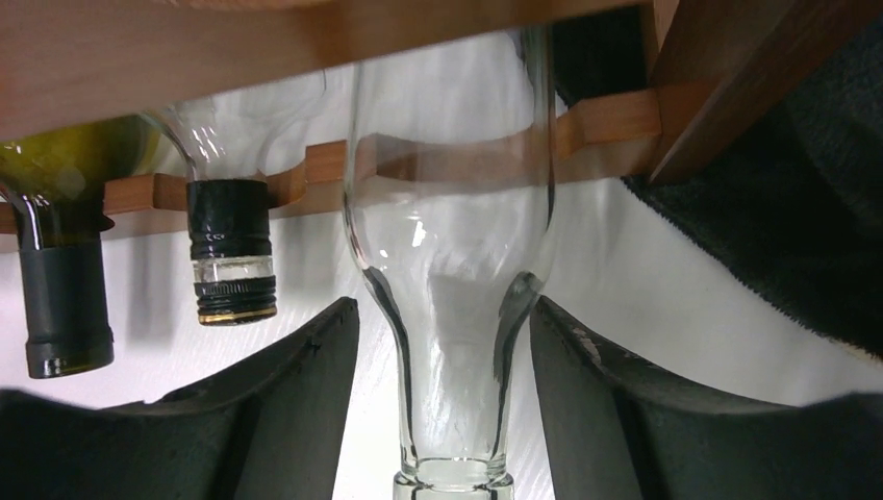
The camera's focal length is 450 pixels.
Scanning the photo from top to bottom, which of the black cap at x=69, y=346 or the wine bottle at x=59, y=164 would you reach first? The wine bottle
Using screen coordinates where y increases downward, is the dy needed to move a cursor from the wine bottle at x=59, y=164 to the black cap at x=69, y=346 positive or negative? Positive
